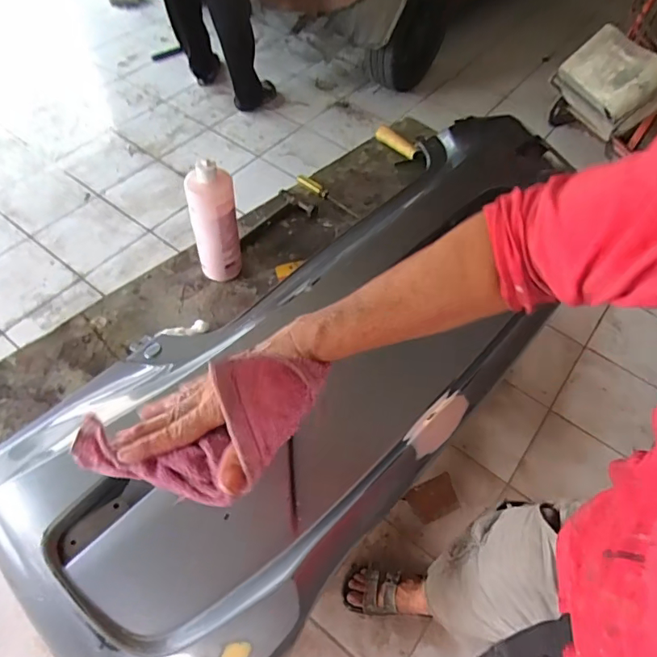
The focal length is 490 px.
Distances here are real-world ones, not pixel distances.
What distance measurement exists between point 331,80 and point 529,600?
2.356m

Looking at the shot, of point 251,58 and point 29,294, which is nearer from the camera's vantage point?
point 29,294

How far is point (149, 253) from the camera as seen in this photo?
1.742 m

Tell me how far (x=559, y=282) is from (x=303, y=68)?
2385 mm

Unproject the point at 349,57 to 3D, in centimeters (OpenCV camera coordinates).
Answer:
(10.7, -135.0, 245.2)

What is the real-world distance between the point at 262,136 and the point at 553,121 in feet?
4.484

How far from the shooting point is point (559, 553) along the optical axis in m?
0.520

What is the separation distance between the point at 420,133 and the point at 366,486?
0.951m

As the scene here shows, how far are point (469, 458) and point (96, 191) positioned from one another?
5.507ft

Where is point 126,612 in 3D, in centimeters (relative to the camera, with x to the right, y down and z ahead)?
(-25.7, 36.0, 62.5)

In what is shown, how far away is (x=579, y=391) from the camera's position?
1526 millimetres

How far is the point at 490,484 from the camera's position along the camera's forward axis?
1.353 metres

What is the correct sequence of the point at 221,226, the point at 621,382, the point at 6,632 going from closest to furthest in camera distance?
the point at 221,226 → the point at 6,632 → the point at 621,382

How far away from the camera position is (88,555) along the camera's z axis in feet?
2.109

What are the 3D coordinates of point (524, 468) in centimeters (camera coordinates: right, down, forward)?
(55.7, 39.9, 140.0)

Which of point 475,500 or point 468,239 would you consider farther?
point 475,500

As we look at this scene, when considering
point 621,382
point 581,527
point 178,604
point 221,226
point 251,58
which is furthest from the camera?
point 251,58

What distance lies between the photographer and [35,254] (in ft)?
5.584

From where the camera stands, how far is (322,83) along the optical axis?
2353 millimetres

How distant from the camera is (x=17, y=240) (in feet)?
5.846

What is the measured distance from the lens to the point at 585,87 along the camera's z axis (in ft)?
6.174

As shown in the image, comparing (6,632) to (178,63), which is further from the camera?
(178,63)

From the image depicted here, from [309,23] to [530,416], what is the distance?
202.9cm
